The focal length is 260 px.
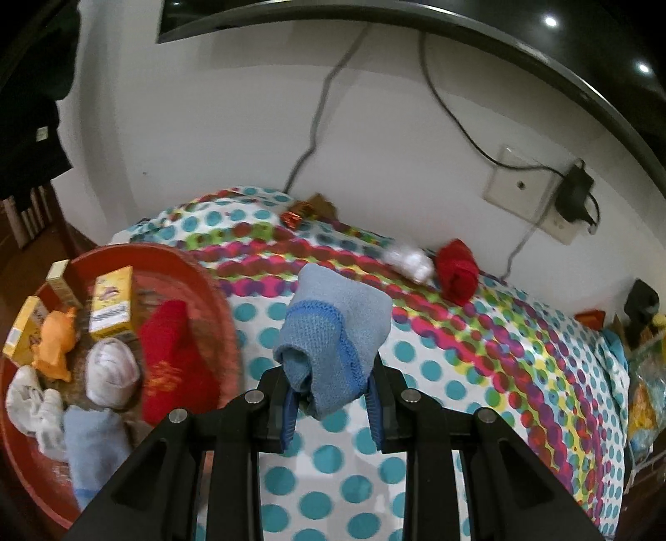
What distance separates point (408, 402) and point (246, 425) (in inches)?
2.04

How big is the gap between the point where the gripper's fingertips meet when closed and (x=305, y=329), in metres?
0.049

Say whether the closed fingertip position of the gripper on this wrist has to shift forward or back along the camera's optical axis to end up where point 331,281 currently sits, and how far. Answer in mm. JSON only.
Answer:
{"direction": "back", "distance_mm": 21}

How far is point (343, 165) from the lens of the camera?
351 millimetres

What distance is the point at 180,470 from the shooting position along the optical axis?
0.155 ft

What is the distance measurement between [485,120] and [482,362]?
296mm

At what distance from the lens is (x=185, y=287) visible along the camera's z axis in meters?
0.260

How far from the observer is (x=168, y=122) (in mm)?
386

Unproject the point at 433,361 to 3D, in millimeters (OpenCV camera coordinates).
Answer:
(106, 82, 243)

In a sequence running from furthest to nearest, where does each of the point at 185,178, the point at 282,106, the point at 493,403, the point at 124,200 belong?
the point at 124,200, the point at 185,178, the point at 282,106, the point at 493,403

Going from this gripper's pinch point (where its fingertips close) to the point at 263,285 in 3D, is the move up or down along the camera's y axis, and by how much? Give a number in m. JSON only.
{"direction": "up", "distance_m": 0.033}

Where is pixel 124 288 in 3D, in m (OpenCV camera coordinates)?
(-0.220, 0.006, 0.208)

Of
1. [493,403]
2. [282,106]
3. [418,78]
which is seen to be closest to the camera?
[493,403]

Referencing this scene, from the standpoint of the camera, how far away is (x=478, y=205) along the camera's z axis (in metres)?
0.309

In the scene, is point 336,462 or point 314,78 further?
point 314,78

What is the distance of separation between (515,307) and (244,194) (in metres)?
0.463

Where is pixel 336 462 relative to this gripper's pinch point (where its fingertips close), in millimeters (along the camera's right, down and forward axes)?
(3, 103, 34)

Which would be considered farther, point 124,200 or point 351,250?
point 124,200

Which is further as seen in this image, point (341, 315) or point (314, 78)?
point (314, 78)

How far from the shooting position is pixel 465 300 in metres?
0.302

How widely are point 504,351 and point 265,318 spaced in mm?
290

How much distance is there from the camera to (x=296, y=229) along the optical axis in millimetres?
361

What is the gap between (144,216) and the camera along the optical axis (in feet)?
2.044

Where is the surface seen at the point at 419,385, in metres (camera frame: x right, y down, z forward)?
(0.084, 0.098, 0.222)

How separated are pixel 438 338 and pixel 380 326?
18.6 cm

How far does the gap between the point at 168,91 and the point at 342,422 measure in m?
0.629

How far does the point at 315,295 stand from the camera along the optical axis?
0.325 feet
